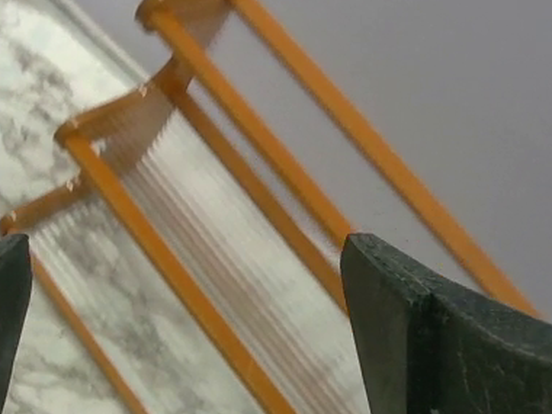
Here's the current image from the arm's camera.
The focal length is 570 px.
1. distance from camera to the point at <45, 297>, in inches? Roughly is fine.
22 inches
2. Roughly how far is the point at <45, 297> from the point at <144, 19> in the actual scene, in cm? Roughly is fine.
31 centimeters
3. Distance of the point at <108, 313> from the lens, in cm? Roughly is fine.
58 centimeters
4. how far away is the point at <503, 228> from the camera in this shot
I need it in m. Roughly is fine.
0.63 meters
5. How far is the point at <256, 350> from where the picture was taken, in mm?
646 millimeters
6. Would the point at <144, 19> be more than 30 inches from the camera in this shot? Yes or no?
no
